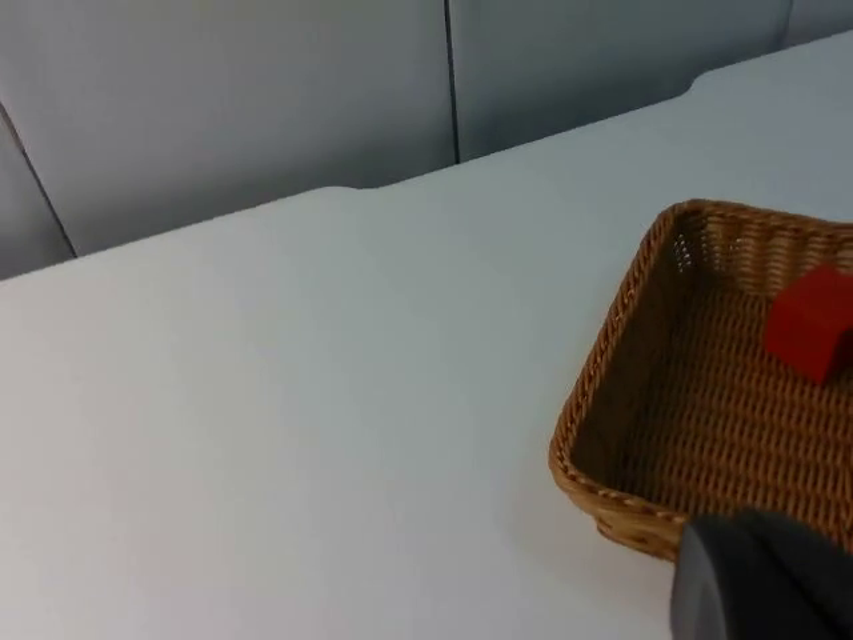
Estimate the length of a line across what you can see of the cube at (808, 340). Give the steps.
Actual size ≈ 7.2 cm
Opposite edges: (808, 272), (808, 379)
Apparent size = 379 - 272 = 107 px
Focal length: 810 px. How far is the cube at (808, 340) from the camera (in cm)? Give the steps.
Depth = focal length · actual size / apparent size = 810 · 7.2 / 107 = 54.5 cm
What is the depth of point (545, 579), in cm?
48.0
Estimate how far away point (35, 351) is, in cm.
66.9
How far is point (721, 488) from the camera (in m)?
0.507
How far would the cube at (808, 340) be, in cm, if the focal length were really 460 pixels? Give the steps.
Depth = focal length · actual size / apparent size = 460 · 7.2 / 107 = 31.0 cm
